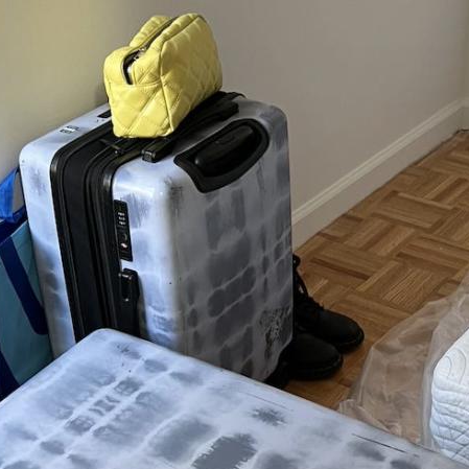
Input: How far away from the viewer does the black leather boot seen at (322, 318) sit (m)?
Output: 2.70 m.
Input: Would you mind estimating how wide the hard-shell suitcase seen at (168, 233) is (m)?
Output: 0.38 m.
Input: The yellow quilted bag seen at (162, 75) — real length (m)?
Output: 0.21 m.
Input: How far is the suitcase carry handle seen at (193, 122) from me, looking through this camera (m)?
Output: 2.25 m.
